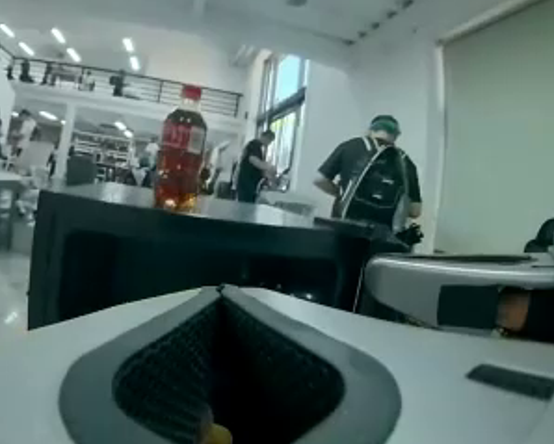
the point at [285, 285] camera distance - 0.4m.
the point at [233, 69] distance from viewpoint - 3.9m.
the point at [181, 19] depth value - 2.2m.
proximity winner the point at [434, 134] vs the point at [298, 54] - The point at [434, 134].
